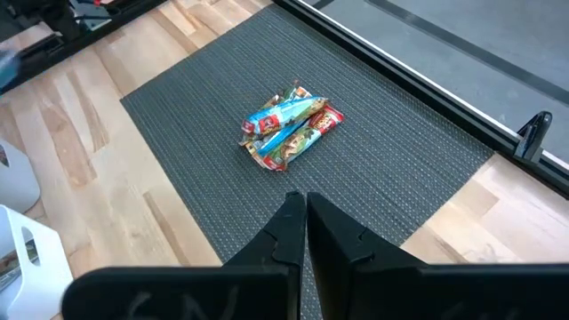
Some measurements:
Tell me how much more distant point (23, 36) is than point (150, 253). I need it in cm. 28.2 cm
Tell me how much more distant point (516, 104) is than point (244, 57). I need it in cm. 82.9 cm
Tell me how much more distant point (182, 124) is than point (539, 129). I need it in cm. 12.9 cm
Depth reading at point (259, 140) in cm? 40.2 cm
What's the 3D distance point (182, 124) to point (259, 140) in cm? 15.0 cm
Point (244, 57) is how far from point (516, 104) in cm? 144.1 cm
